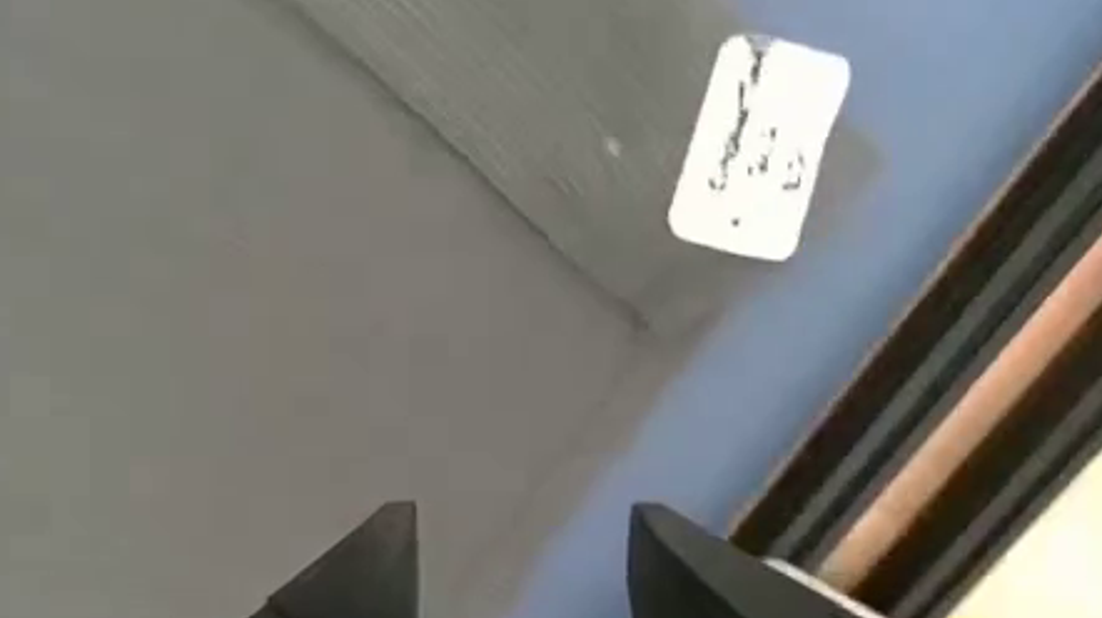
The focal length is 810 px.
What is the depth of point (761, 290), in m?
0.24
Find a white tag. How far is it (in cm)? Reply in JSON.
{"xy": [761, 148], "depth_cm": 23.0}
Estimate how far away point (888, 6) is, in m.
0.22
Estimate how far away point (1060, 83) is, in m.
0.23
